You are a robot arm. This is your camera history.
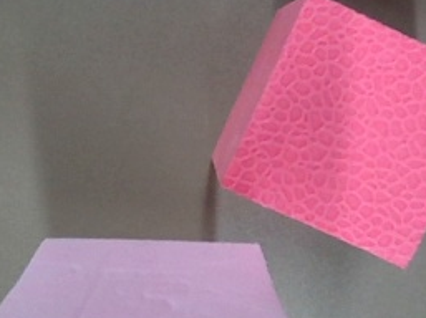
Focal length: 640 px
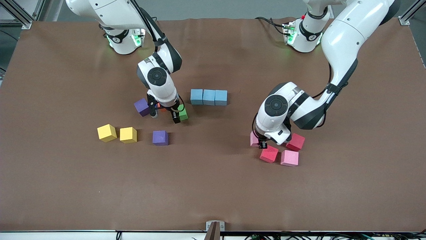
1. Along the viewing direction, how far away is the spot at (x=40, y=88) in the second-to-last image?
23.5 cm
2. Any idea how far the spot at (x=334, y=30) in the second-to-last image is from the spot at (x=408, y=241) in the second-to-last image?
6.4 cm
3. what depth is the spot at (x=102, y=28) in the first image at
23.3 cm
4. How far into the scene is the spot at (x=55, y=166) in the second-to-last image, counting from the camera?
24.0 cm
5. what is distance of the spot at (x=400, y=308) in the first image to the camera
25.4 cm
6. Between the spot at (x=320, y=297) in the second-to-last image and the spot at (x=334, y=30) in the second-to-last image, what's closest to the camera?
the spot at (x=334, y=30) in the second-to-last image
